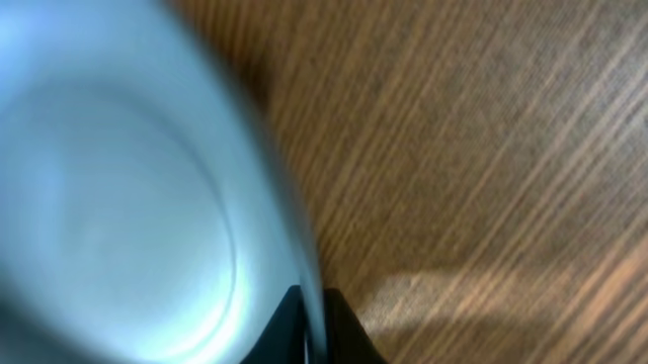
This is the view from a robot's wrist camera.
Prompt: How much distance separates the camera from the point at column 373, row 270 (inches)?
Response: 4.1 in

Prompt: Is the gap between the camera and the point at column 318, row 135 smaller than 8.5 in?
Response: Yes

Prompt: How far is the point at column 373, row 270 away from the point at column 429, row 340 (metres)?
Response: 0.030 m

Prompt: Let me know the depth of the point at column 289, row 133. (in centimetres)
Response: 10.1 cm

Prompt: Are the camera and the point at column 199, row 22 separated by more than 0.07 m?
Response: Yes

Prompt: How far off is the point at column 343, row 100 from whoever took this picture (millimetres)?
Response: 95 mm

